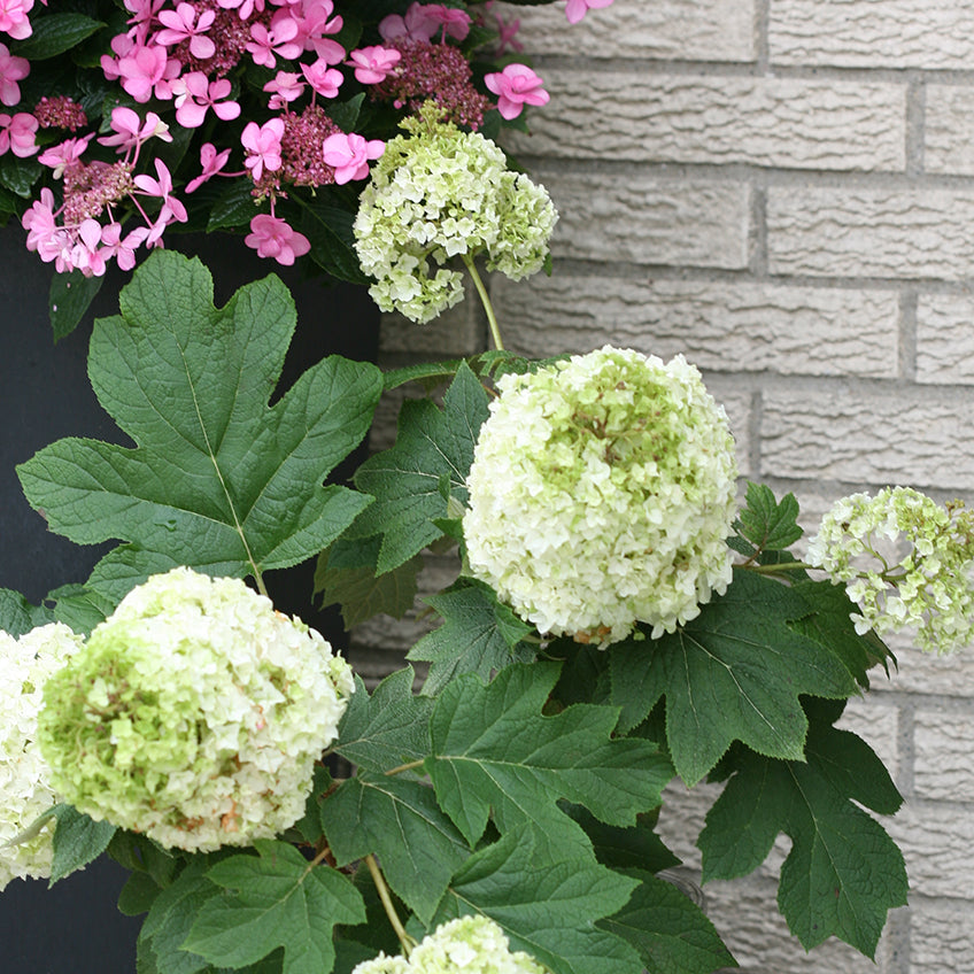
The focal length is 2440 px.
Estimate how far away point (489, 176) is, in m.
1.655
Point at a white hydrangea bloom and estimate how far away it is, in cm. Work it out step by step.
Location: (193, 716)
Edges: (44, 757), (350, 671)
Span in the image = √((350 − 44)² + (757 − 671)²) = 318 px
True span ≈ 17.8 cm
Distance = focal length × true span ÷ span in the image = 2440 × 17.8 ÷ 318 = 136.6 cm
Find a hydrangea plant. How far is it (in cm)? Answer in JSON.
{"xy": [465, 756], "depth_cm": 149.6}
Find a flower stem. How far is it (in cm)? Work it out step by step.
Location: (388, 905)
Edges: (368, 855), (409, 957)
Span in the image = √((409 − 368)² + (957 − 855)²) = 110 px
True span ≈ 6.7 cm
Distance = focal length × true span ÷ span in the image = 2440 × 6.7 ÷ 110 = 148.6 cm
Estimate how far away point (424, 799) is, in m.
1.512
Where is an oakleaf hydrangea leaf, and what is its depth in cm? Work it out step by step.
Location: (208, 431)
Edges: (22, 476), (378, 389)
Span in the image = √((378 − 22)² + (476 − 389)²) = 366 px
True span ≈ 24.3 cm
Distance = focal length × true span ÷ span in the image = 2440 × 24.3 ÷ 366 = 162.0 cm
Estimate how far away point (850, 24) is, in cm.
199.8
